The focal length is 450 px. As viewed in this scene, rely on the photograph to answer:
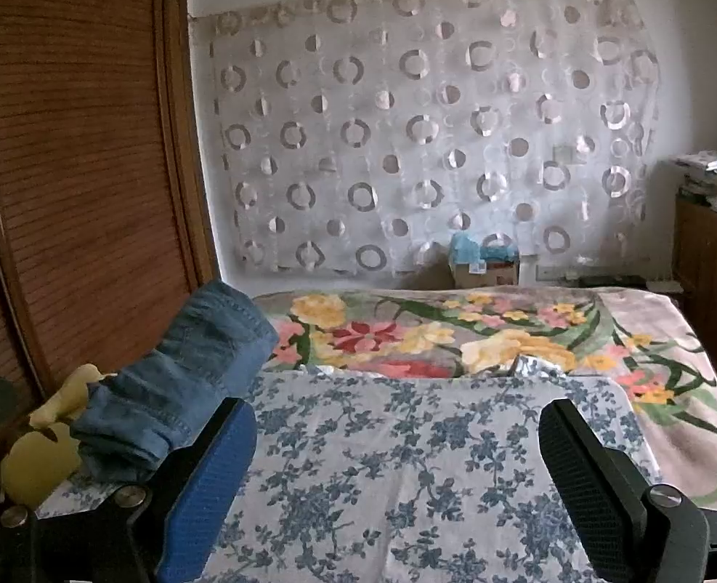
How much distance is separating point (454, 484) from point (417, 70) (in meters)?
2.151

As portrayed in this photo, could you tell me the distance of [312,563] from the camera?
40.4 centimetres

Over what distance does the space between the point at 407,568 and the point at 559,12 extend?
2.434 meters

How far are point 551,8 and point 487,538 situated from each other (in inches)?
93.77

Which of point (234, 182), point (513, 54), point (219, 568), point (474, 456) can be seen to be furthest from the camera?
point (234, 182)

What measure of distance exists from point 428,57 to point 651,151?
1267mm

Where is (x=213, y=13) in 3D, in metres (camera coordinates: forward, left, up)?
(2.302, 0.920, 1.693)

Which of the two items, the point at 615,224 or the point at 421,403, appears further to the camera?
the point at 615,224

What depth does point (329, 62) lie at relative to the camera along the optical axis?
88.22 inches

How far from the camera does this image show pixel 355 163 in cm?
238.1

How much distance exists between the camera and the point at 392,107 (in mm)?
2235

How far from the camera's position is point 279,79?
7.677ft

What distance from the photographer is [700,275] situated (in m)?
1.869

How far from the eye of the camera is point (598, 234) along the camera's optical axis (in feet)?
7.048

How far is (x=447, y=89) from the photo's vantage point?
2.134 m

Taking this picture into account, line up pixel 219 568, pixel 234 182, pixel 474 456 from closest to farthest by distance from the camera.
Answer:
pixel 219 568 → pixel 474 456 → pixel 234 182

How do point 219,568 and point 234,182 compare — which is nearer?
point 219,568

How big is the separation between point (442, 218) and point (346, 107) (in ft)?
2.597

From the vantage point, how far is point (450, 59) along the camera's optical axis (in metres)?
2.079

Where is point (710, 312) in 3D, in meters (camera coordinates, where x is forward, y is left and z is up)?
(1.760, -1.748, -0.099)

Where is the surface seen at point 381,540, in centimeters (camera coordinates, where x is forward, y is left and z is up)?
(42.7, -2.0, -26.2)

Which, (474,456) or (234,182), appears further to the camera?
(234,182)

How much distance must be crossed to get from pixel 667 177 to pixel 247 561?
2483mm
